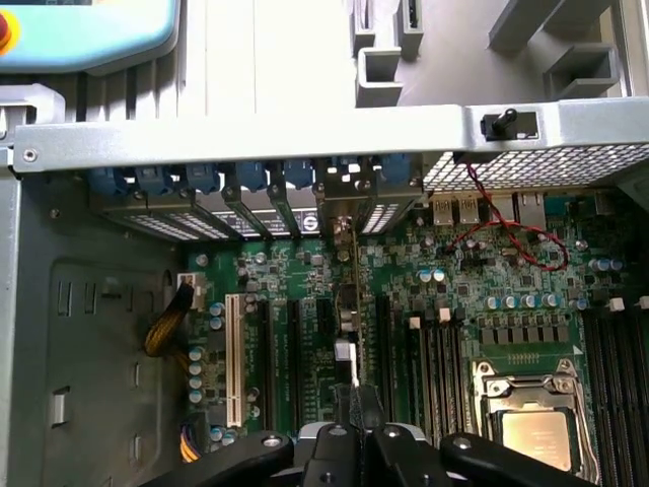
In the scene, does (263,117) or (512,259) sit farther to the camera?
(512,259)

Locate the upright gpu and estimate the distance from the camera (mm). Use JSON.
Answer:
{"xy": [348, 304], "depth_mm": 220}

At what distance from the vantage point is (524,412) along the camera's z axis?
0.26 m

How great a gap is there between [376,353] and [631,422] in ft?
0.58

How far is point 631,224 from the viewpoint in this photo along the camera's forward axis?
0.28m

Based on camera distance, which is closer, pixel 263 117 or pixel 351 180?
pixel 263 117

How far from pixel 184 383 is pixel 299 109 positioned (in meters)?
0.22

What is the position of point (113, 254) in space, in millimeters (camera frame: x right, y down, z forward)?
(-106, 3, 200)

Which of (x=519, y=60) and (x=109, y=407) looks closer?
(x=109, y=407)

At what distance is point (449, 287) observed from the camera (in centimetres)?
28.1

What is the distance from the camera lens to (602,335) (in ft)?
0.89

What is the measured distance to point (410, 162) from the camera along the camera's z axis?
16.6 centimetres

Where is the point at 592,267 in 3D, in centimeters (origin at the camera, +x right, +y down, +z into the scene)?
(19.1, 1.4, 28.1)

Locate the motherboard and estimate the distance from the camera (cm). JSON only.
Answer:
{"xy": [478, 294], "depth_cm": 28.0}

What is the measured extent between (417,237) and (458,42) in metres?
0.17

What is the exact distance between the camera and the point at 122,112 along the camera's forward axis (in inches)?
12.51

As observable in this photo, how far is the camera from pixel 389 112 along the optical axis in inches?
5.38

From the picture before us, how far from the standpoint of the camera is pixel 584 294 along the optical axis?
0.913ft

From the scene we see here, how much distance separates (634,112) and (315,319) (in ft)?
0.67
